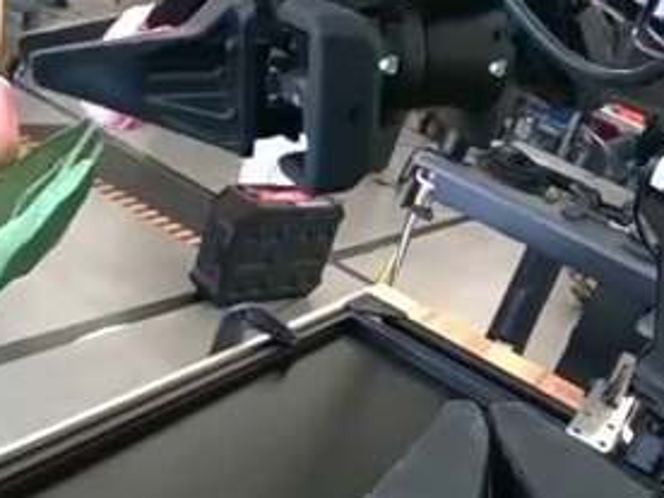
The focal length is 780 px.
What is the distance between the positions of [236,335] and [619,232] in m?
0.67

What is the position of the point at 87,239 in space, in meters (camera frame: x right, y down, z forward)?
(-0.904, -0.031, 3.038)

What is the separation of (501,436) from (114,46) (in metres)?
0.26

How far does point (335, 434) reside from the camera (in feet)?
2.33

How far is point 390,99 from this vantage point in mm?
345

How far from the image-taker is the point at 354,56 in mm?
269

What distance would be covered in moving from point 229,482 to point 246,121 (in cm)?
38.2

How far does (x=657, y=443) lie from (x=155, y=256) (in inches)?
98.97

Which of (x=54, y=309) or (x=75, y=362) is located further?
(x=54, y=309)

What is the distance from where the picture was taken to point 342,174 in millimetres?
285

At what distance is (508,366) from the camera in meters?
0.93

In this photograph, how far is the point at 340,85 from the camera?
0.27m

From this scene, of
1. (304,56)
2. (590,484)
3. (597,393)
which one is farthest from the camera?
(597,393)

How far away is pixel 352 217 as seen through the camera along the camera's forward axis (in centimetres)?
411.4

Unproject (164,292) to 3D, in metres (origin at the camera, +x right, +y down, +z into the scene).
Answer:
(-0.584, 0.157, 2.838)

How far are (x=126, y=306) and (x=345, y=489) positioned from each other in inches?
84.39

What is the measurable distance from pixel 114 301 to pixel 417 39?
2.45 m

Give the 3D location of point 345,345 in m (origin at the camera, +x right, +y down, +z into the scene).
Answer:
(0.016, 0.109, 0.881)

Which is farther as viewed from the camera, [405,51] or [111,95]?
[405,51]

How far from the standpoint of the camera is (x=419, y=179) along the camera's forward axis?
128.3 cm

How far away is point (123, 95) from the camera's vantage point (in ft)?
1.01

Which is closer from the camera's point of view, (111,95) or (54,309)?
(111,95)

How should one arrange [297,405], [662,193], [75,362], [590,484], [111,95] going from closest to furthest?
1. [590,484]
2. [111,95]
3. [662,193]
4. [297,405]
5. [75,362]
